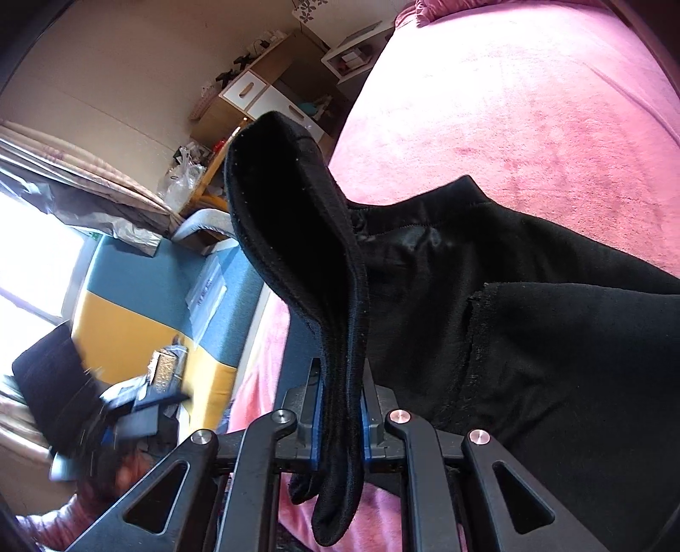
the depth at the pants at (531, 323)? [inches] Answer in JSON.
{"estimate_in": 4.7}
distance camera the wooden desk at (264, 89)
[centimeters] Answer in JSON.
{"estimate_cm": 109.7}
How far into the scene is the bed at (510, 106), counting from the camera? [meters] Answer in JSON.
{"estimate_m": 0.191}
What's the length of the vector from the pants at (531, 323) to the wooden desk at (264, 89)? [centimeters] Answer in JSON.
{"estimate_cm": 163.4}
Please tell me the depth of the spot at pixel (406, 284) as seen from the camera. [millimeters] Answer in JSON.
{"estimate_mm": 201}
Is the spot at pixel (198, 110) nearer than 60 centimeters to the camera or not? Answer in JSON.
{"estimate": false}
